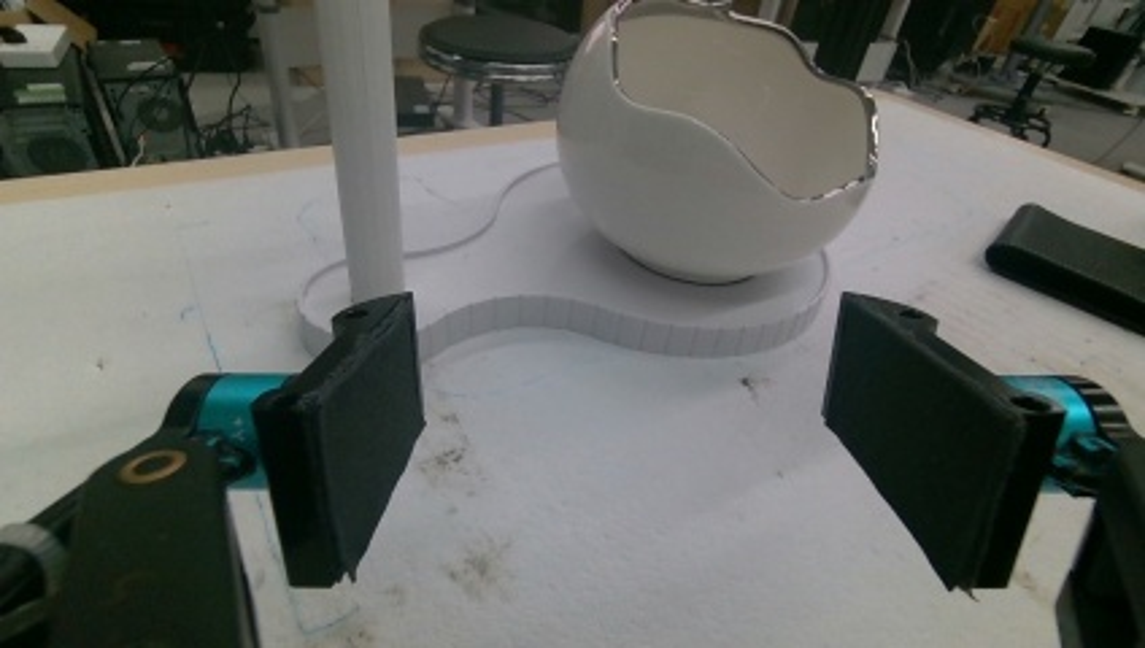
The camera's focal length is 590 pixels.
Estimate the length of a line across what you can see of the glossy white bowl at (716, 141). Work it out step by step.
Actual span ~ 12.1 cm
Edge pixels: (561, 102), (864, 192)
Apparent span = sqrt((864 - 561)**2 + (192 - 102)**2) = 316 px
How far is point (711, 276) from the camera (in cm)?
24.2
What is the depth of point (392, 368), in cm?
9.0
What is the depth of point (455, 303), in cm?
22.6
